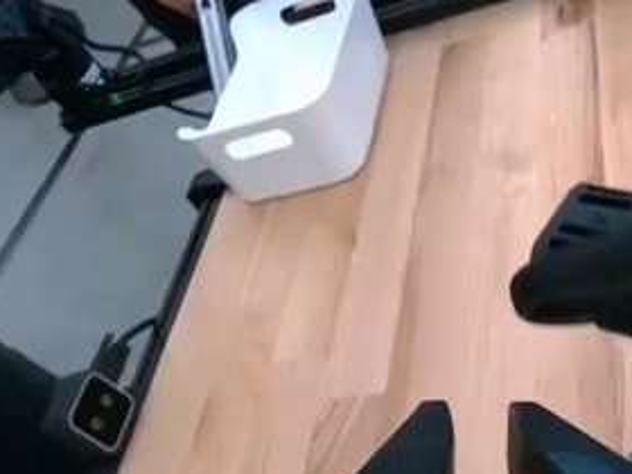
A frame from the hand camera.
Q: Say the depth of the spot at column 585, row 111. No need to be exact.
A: Roughly 53 cm.
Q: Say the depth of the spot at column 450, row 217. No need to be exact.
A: Roughly 52 cm.
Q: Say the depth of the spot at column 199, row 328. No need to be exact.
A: Roughly 57 cm.
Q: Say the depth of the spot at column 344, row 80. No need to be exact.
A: Roughly 59 cm.
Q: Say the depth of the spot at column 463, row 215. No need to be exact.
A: Roughly 51 cm.
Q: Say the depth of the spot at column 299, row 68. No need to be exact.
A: Roughly 69 cm.
